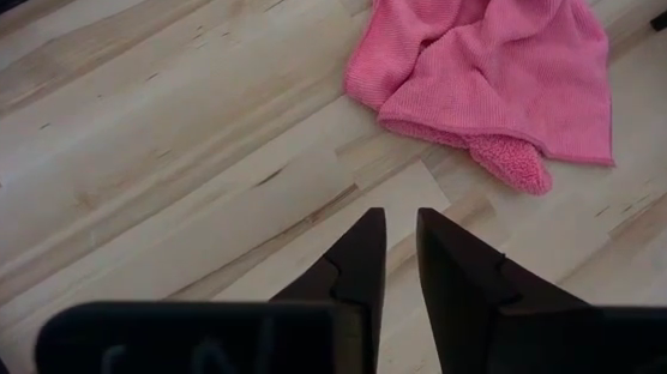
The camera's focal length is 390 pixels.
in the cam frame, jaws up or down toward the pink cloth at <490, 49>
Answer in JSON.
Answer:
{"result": "up"}
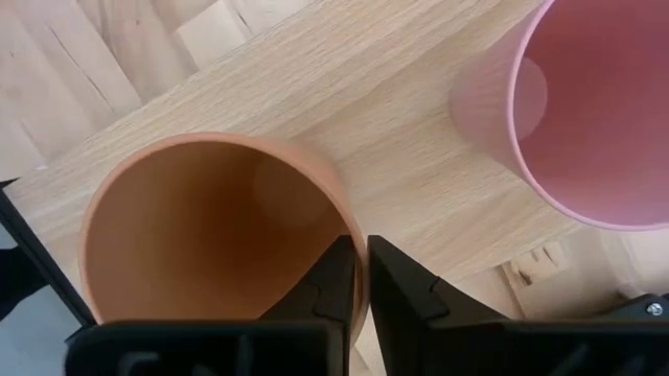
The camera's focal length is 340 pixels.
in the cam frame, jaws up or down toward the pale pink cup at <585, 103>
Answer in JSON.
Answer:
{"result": "up"}
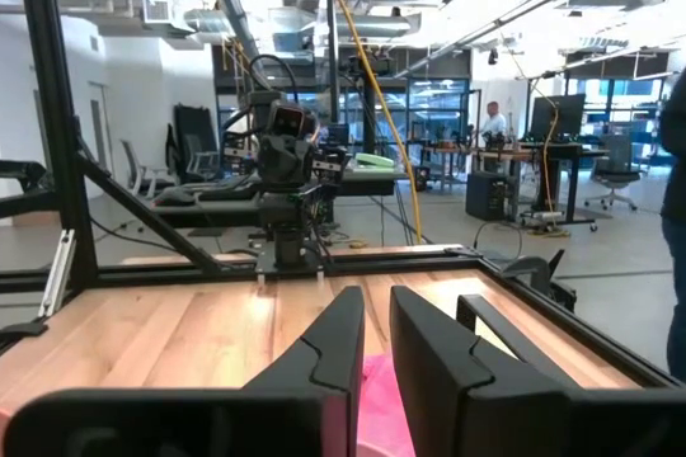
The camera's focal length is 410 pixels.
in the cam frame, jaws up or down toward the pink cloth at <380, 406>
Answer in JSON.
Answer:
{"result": "down"}
